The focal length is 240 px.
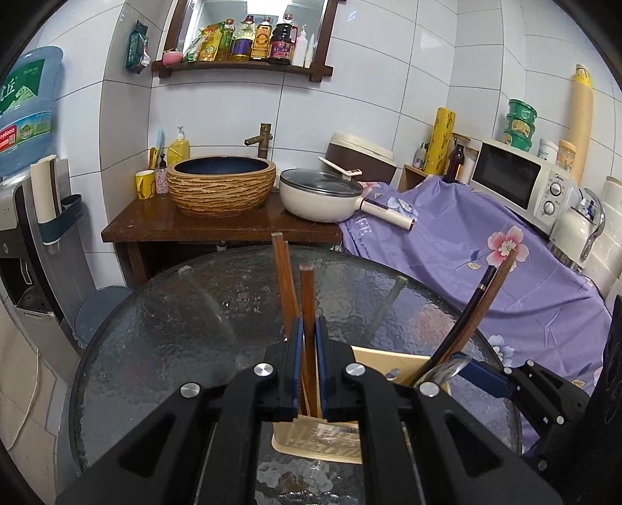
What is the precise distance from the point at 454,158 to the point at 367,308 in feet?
2.811

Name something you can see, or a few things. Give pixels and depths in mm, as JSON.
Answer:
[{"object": "shelf", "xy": [241, 66], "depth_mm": 695}, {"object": "wooden washstand", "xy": [218, 229], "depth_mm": 647}]

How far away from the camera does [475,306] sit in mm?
165

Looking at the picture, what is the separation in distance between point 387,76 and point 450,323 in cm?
113.2

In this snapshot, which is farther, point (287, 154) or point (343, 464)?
point (287, 154)

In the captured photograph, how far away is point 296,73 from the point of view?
2.592ft

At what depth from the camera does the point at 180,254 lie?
94.5 centimetres

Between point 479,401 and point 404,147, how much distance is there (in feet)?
3.962

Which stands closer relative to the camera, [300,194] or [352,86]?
[300,194]

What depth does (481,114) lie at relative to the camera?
30.31 inches

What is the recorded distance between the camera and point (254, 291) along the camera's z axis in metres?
0.462

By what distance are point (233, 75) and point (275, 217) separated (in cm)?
68.6

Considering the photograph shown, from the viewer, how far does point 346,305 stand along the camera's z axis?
47.0 cm

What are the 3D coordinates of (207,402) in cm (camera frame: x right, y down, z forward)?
(-3.5, 4.8, 6.6)

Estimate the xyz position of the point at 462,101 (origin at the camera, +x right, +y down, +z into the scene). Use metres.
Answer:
(0.811, -0.861, 0.860)

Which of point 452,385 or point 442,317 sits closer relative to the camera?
point 452,385

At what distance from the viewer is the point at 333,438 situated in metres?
0.152

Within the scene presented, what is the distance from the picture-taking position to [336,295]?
19.34 inches
